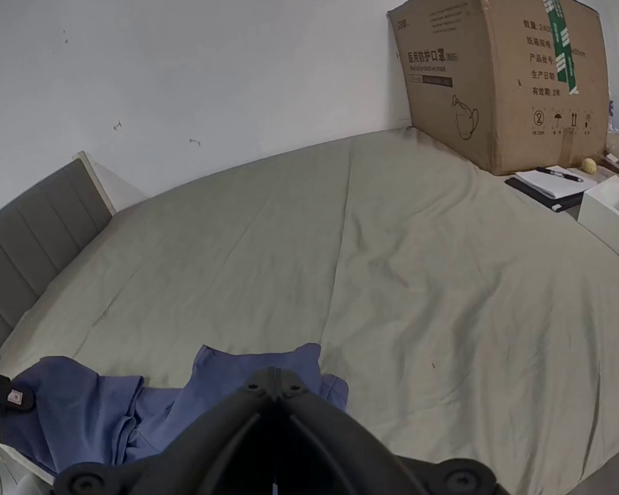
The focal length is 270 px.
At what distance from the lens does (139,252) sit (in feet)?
2.189

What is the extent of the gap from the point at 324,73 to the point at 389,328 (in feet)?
3.326

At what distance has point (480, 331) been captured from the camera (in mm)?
278

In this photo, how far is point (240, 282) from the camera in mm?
453

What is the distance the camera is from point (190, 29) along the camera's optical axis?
79.3 centimetres

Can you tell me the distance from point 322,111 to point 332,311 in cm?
94.0

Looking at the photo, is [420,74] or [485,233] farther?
[420,74]

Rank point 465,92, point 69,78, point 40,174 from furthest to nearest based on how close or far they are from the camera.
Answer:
point 40,174
point 69,78
point 465,92

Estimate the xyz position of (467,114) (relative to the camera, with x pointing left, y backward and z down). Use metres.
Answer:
(-0.441, -0.619, -0.357)

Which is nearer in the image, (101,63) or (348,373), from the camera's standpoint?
(348,373)

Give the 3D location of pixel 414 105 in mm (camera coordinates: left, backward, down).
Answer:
(-437, -972, -569)

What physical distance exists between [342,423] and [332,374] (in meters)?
0.231

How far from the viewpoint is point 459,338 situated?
10.98 inches

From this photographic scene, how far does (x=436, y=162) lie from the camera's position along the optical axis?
0.688m

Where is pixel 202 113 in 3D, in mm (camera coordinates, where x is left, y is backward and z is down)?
(432, -1005, -574)

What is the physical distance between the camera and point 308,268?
44.5 cm

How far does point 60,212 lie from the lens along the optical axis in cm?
81.7

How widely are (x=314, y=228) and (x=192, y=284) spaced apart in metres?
0.260

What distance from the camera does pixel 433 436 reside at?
0.200 metres

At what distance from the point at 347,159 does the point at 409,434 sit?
0.784m

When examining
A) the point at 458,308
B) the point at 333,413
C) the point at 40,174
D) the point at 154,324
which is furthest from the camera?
the point at 40,174

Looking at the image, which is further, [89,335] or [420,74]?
[420,74]

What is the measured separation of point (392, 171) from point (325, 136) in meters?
0.509
